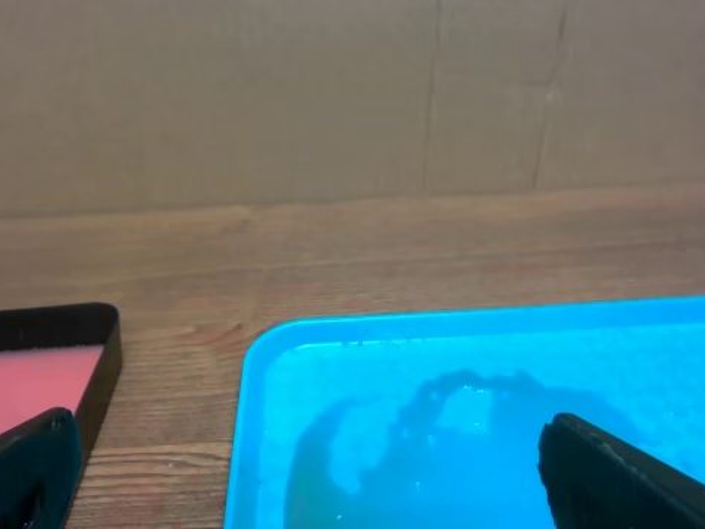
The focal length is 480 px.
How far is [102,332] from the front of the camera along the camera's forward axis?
1.147 ft

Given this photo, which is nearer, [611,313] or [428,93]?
[611,313]

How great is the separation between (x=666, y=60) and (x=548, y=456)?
0.641 metres

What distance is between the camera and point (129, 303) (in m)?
0.412

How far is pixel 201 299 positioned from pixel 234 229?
0.136m

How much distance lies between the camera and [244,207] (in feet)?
1.926

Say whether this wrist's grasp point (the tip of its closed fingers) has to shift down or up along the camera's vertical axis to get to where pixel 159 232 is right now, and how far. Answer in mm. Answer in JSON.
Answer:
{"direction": "up", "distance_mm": 70}

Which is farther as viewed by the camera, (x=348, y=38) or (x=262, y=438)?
(x=348, y=38)

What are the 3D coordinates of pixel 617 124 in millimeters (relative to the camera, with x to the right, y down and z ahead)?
(324, -172, 612)

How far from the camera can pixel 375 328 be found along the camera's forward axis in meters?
0.370

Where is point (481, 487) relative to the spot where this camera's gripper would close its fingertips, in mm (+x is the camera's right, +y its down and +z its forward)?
(79, 87, 170)

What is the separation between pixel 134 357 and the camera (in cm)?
35.1

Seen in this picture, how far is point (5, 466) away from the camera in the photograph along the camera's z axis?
0.068 m

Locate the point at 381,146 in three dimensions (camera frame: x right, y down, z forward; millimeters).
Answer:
(34, -144, 586)

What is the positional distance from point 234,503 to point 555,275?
34.7 centimetres

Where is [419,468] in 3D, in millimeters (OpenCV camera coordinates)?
(37, 115, 273)

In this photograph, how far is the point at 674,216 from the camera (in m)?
0.559

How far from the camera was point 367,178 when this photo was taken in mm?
605

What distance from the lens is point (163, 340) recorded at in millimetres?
370

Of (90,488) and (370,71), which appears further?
(370,71)

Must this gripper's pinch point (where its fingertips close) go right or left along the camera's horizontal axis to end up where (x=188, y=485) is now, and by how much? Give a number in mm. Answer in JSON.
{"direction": "left", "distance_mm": 84}

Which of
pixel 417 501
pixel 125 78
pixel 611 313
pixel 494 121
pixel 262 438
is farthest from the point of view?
pixel 494 121

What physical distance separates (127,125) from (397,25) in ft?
1.069

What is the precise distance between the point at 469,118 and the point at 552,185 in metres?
0.153

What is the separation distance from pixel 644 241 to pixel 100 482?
1.728 feet

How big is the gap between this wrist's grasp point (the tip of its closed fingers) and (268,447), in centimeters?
20.4

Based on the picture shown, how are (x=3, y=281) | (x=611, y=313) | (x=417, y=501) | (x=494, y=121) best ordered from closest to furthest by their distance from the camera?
(x=417, y=501) → (x=611, y=313) → (x=3, y=281) → (x=494, y=121)
